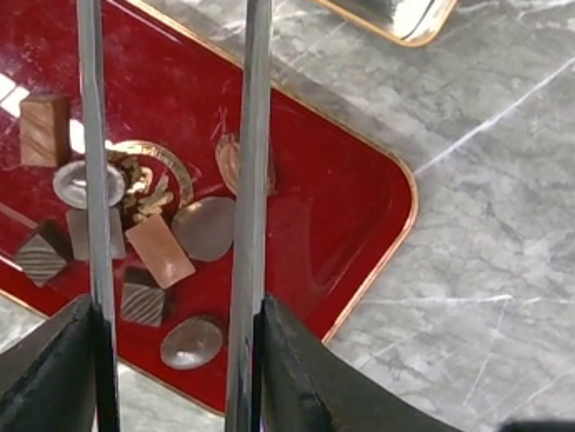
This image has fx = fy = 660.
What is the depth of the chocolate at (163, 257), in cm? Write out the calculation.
Real span: about 3.6 cm
Edge pixels: (141, 221), (178, 281)
Span in pixels = sqrt((178 - 141)^2 + (281 - 221)^2) = 70 px
Depth = focal length * real span / span in pixels = 660 * 3.6 / 70 = 33.9 cm
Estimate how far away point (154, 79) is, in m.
0.32
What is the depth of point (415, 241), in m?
0.34
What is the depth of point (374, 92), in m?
0.31
